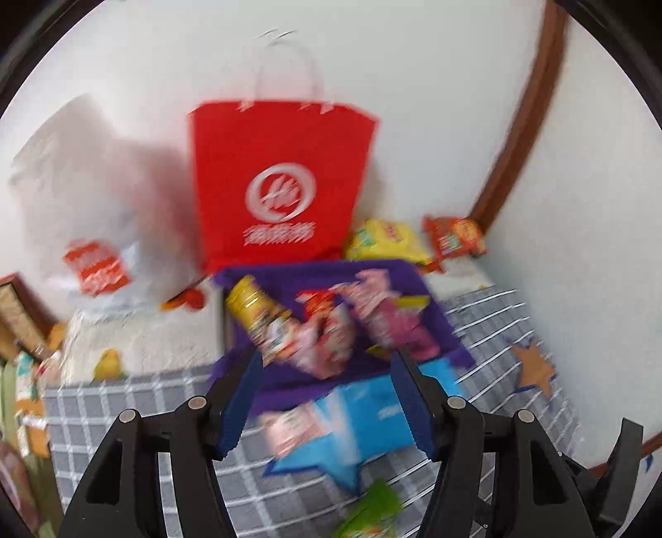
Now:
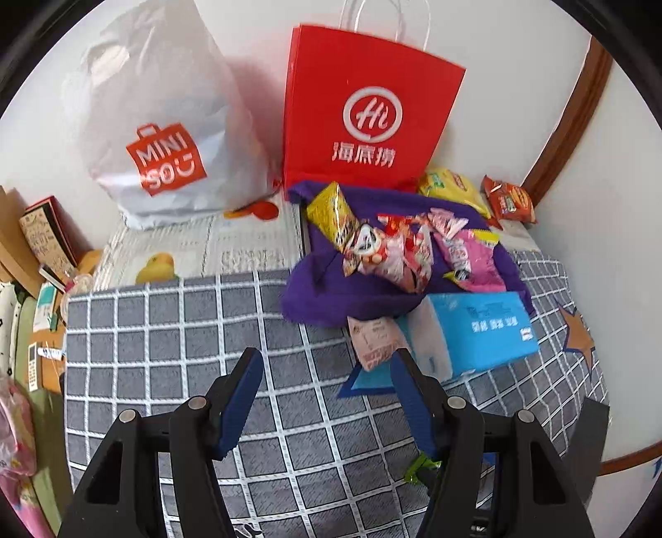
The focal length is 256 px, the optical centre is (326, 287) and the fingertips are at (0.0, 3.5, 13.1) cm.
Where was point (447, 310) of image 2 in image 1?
[352, 400]
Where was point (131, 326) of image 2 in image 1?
[95, 420]
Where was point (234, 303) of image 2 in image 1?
[170, 400]
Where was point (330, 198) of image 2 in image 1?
[244, 292]
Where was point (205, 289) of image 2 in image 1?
[144, 389]
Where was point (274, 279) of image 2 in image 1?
[201, 375]
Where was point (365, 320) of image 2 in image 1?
[282, 410]
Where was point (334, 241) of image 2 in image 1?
[249, 336]
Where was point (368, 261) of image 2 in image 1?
[278, 356]
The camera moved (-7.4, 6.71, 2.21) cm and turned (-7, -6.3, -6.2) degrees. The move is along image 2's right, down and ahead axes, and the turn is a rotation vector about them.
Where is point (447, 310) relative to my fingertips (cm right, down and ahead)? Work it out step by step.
In image 1: (352, 400)
Lens distortion: too large to triangulate
Depth ≈ 23.0 cm
Right of the camera ≈ 11.8 cm
Down from the camera ≈ 2.2 cm
From the fingertips = (right, down, depth) - fingertips = (11.8, 2.2, 23.0) - (0.0, 3.5, 13.1) = (11.8, -1.3, 9.9) cm
Is that point where the fingertips would close? no
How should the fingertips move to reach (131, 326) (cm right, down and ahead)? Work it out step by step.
In image 1: (95, 420)
Lens distortion: too large to triangulate
Depth ≈ 21.3 cm
Right of the camera ≈ -20.9 cm
Down from the camera ≈ 4.2 cm
From the fingertips = (right, down, depth) - fingertips = (-20.9, 4.2, 21.3) - (0.0, 3.5, 13.1) = (-20.9, 0.7, 8.2) cm
Is that point where the fingertips would close? no
